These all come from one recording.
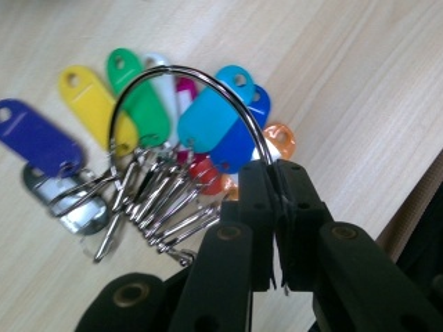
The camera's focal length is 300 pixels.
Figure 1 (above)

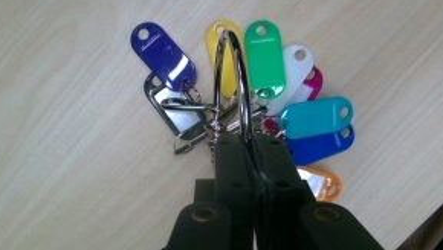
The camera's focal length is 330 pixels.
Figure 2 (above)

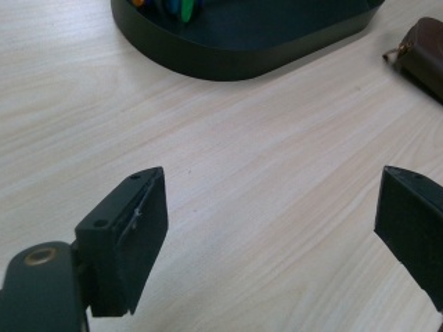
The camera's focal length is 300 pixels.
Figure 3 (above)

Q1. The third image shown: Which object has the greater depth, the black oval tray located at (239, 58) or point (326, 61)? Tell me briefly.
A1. It would be point (326, 61).

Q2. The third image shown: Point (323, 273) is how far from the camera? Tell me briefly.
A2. The depth is 17.0 cm.

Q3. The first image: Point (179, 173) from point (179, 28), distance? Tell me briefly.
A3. I'd say 7.2 cm.

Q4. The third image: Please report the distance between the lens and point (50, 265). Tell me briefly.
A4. About 6.3 cm.

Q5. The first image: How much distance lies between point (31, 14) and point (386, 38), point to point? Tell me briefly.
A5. 18.0 cm

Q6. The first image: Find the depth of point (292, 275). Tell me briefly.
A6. Looks like 8.1 cm.

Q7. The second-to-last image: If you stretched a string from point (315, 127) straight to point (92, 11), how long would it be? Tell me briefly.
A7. Looks like 14.9 cm.

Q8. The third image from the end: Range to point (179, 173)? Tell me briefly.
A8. The camera is 15.4 cm from point (179, 173).

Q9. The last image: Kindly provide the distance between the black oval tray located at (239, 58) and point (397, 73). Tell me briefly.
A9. Approximately 18.0 cm.

